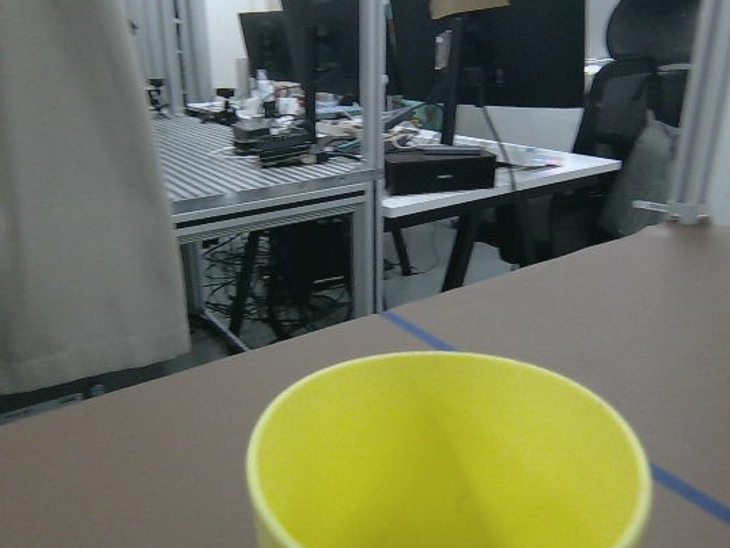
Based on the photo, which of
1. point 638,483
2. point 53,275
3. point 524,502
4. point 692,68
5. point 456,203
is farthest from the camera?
point 456,203

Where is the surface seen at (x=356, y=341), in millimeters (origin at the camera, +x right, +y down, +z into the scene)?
(-6, 49, 451)

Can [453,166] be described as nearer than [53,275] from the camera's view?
No

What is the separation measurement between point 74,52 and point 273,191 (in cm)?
37.6

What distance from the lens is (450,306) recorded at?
0.498m

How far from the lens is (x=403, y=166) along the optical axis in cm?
128.5

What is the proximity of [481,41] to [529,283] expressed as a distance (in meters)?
1.106

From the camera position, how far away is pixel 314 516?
0.144 m

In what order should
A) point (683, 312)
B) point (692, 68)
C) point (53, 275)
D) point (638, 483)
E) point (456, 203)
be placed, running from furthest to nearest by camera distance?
point (456, 203)
point (53, 275)
point (692, 68)
point (683, 312)
point (638, 483)

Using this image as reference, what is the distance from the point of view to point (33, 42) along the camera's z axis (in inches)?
31.87

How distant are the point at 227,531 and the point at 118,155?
724 mm

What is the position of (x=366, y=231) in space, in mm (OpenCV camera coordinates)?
(3, -81, 1218)

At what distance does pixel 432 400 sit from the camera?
0.513 feet

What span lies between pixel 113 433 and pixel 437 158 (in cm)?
106.5

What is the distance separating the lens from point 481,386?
0.154 m

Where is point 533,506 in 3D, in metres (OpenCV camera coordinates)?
(0.040, 0.055, 0.149)

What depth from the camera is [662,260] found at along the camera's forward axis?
579 mm

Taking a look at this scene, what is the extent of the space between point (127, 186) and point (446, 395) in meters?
0.848

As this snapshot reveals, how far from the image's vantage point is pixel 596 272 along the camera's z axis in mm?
554

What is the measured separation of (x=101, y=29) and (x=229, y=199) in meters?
0.328

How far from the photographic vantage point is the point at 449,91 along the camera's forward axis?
59.54 inches

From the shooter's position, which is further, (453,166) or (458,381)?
(453,166)

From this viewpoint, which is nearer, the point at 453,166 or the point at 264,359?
the point at 264,359
